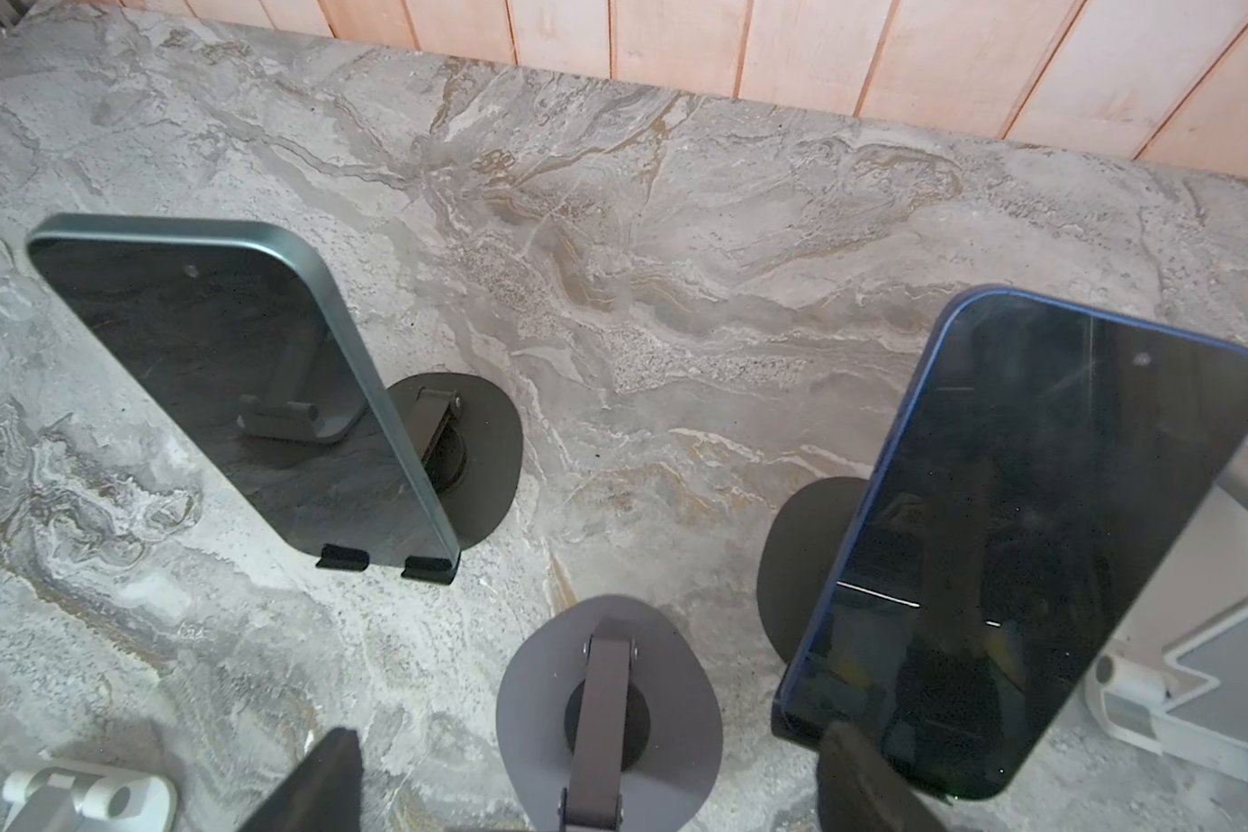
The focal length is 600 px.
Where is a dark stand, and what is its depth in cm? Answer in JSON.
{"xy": [811, 521], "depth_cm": 25.3}
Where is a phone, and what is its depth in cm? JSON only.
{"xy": [1075, 420], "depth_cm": 14.9}
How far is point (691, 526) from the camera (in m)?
0.258
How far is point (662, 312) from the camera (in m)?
0.297
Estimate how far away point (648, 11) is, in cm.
33.5
